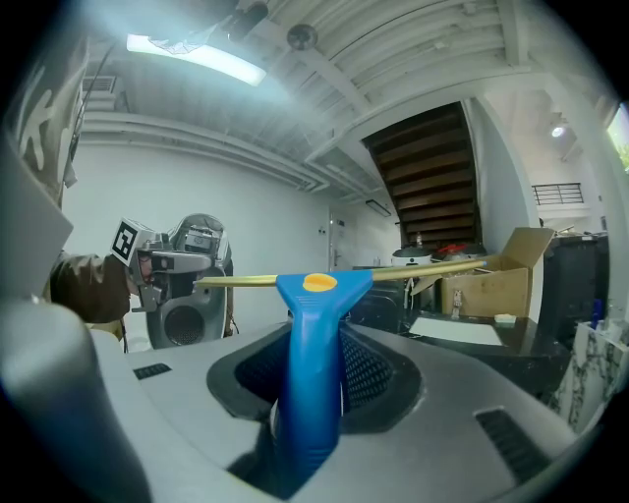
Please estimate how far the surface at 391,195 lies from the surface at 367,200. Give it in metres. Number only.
1.17
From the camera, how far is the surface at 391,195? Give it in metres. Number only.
2.16
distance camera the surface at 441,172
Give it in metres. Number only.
1.53
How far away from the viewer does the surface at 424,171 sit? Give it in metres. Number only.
1.60
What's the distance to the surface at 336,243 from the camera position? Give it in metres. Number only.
3.19
